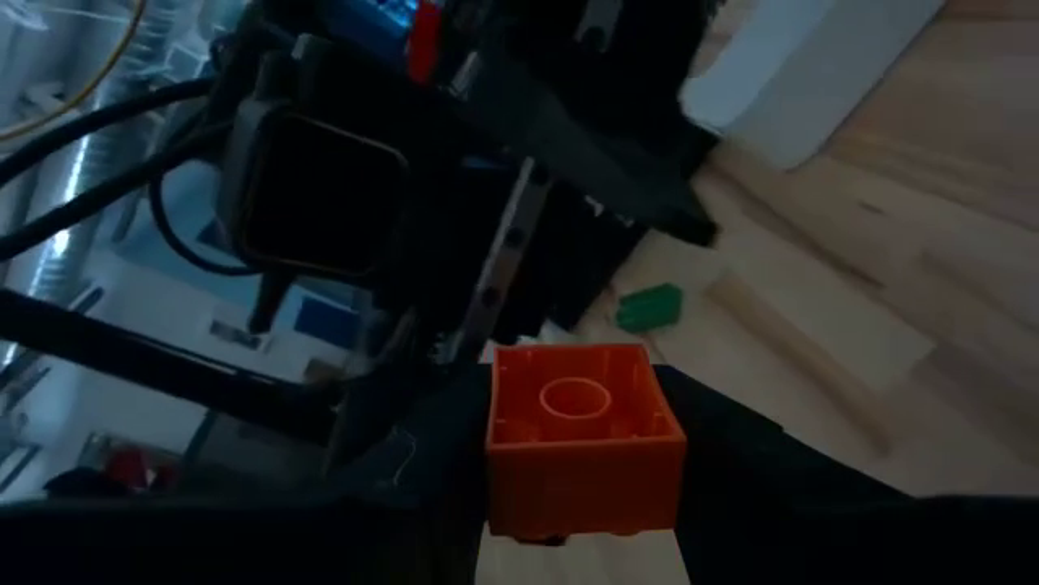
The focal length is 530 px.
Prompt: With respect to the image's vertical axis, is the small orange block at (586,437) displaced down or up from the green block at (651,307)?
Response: down

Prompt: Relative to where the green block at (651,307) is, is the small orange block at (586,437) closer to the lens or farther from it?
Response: closer

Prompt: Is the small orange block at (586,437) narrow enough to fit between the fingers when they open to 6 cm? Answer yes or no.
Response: yes

